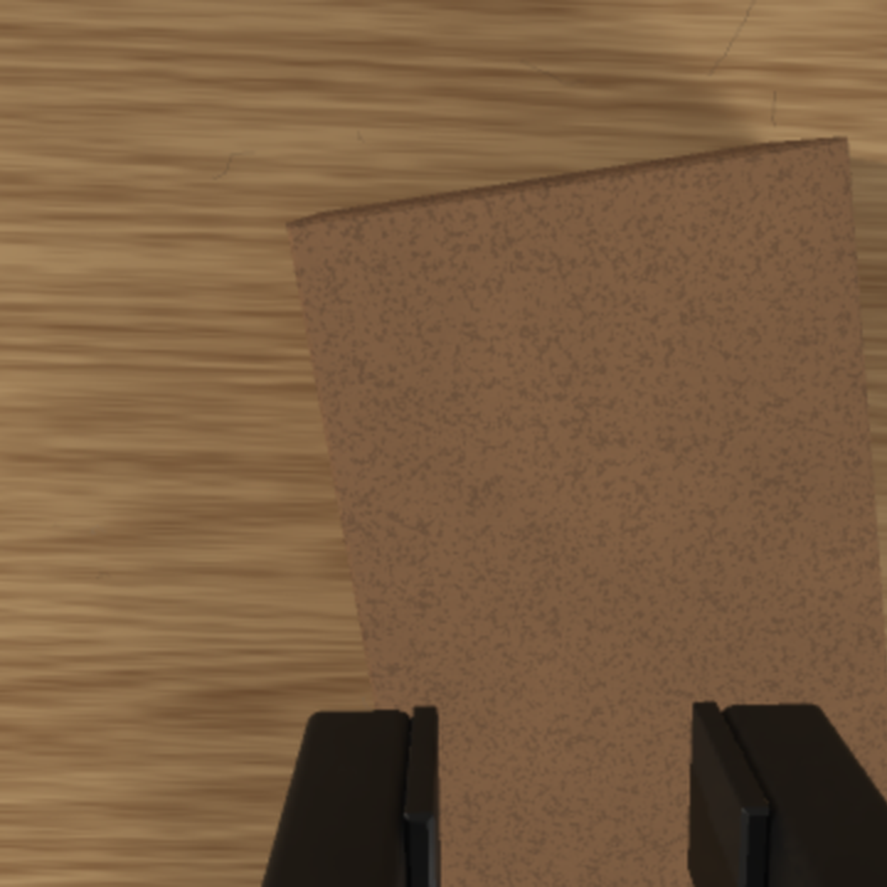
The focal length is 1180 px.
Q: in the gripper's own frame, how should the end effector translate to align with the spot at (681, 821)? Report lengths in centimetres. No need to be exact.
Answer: 3 cm to the right, 6 cm down.
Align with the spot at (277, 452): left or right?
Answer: Left.
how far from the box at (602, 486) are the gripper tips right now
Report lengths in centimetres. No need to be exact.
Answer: Roughly 9 cm.
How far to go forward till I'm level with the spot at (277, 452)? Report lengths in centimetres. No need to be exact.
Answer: Roughly 15 cm.
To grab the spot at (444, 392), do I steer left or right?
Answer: Left.
